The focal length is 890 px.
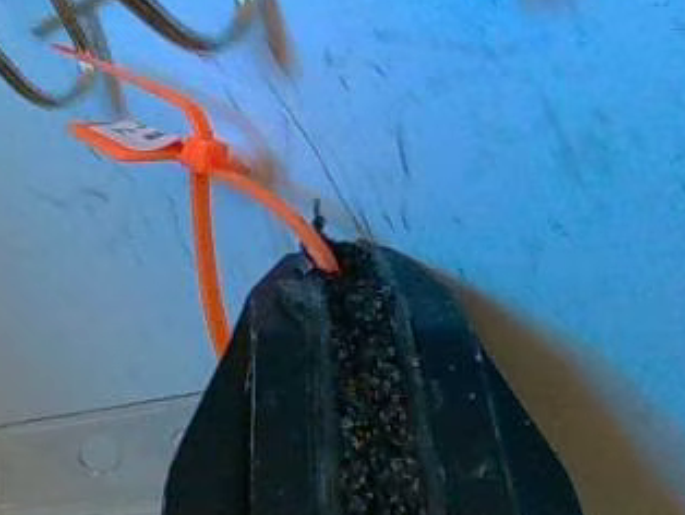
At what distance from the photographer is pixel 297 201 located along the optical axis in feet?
0.409

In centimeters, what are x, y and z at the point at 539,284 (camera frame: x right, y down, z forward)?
(2.2, 0.3, 10.2)

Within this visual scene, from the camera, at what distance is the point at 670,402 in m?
0.096

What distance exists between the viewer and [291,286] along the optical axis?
0.092m

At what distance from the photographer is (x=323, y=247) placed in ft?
0.318

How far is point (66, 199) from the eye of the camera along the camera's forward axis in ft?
0.530

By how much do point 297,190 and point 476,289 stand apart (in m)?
0.030

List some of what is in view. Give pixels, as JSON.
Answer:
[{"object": "thin orange zip tie", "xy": [201, 182]}]

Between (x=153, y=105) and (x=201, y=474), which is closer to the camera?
(x=201, y=474)

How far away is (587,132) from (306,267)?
0.105ft

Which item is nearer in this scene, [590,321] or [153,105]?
[590,321]

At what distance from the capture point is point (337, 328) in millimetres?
86

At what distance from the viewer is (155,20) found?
0.436ft

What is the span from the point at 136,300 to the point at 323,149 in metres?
0.054

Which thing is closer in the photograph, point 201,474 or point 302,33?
point 201,474

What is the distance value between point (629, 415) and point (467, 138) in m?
0.034

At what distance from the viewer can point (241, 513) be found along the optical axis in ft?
0.236

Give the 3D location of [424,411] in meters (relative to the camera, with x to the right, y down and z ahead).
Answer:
(0.007, 0.013, 0.077)
